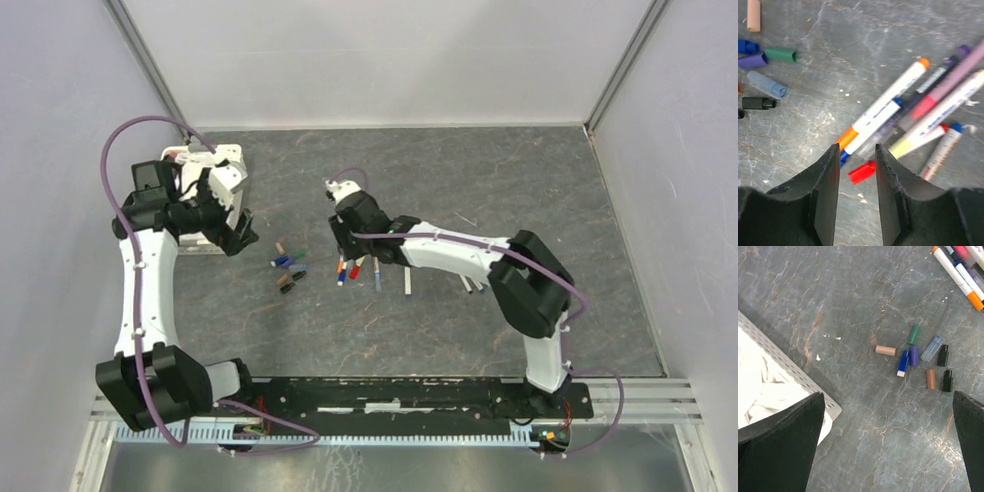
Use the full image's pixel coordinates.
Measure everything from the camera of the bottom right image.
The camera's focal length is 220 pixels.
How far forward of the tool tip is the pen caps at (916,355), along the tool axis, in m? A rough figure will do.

around 0.15 metres

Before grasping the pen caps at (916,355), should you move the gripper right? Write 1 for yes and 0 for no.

1

